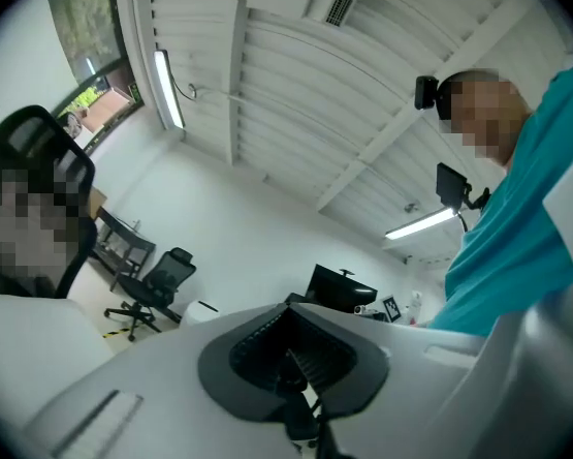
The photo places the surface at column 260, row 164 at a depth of 2.7 meters.
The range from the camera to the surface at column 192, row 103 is 1.9 meters.
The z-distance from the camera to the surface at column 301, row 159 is 2.2 meters.
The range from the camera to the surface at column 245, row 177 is 2.7 meters.
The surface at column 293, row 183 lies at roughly 2.7 meters from the camera.
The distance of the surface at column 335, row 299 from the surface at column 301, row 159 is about 2.1 meters.
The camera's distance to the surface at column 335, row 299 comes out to 2.0 meters.
